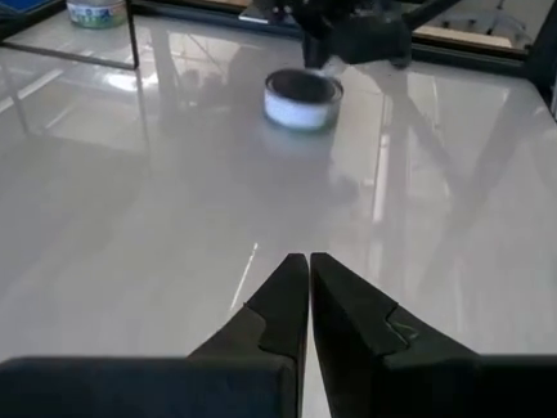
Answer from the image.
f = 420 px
**Give me the width of the plain silver-lidded round tin near [302, 94], please. (Unit: m)**
0.081 m

**Estimate how far from the lens the plain silver-lidded round tin near [302, 94] is. (Unit: m)**
0.445 m

